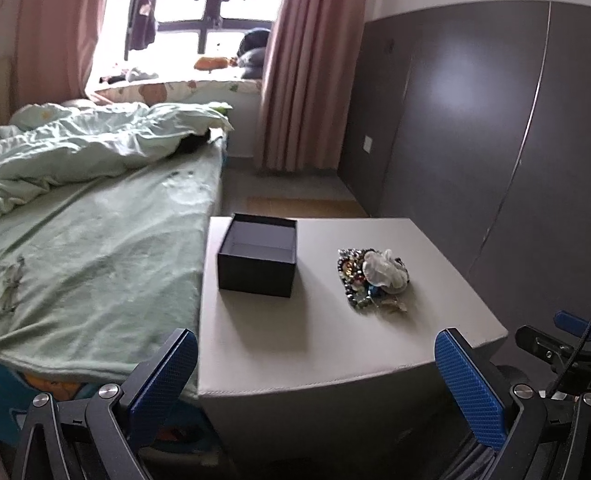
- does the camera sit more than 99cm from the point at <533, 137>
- No
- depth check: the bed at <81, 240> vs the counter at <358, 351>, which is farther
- The bed
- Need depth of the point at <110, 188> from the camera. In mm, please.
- 614mm
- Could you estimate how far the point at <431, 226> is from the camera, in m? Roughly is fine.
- 1.04m
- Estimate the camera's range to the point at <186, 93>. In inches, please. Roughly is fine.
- 64in
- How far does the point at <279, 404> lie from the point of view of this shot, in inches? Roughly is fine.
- 11in
